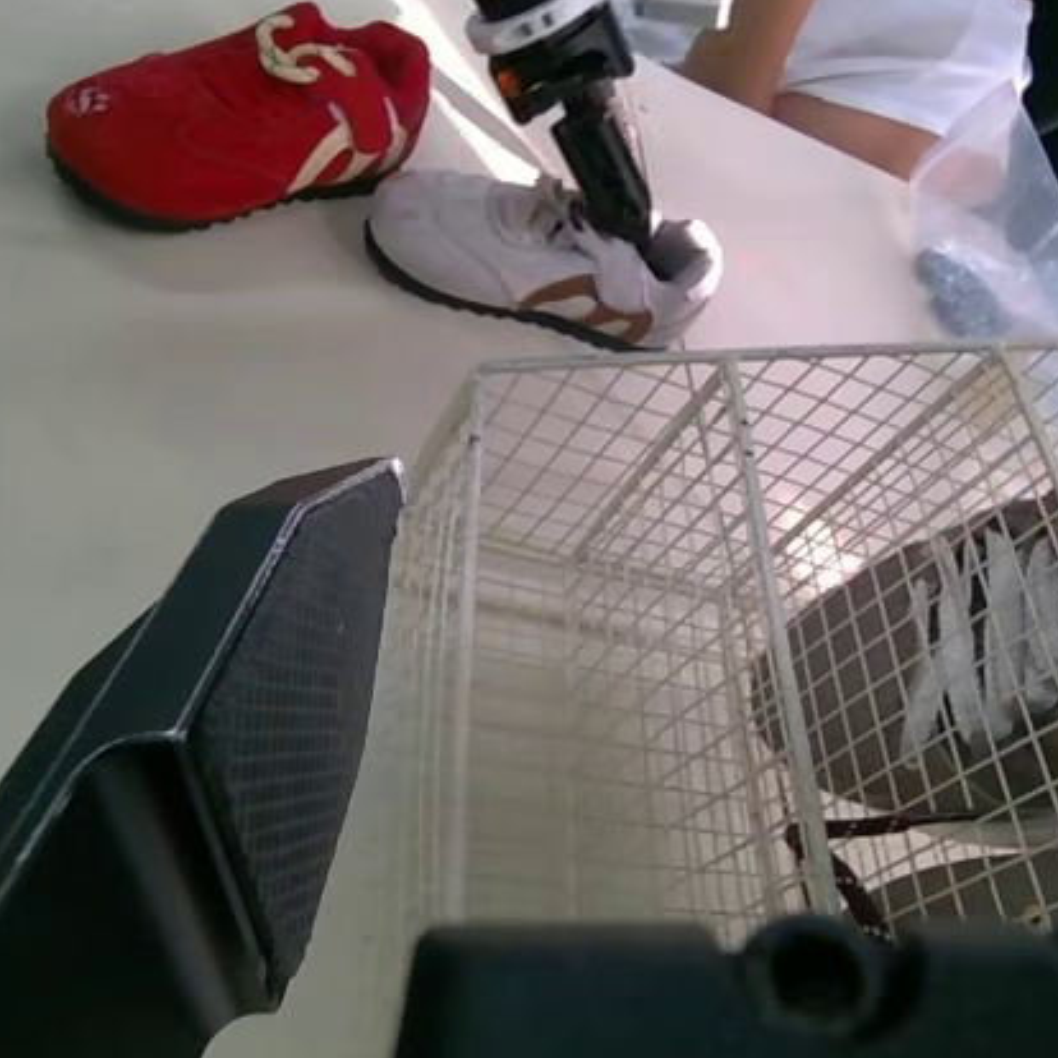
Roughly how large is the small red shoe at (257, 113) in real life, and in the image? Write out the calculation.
Actual size ≈ 15.5 cm
Opposite edges: (53, 157), (430, 77)
Size in pixels = √((430 - 53)² + (157 - 77)²) = 385 px
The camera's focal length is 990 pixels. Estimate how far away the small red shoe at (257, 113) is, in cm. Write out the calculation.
Distance = focal length × actual size / size in pixels = 990 × 15.5 / 385 = 39.9 cm
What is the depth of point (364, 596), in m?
0.091
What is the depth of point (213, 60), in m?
0.387
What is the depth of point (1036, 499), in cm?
27.4
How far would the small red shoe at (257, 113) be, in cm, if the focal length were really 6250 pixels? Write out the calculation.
Distance = focal length × actual size / size in pixels = 6250 × 15.5 / 385 = 251.6 cm
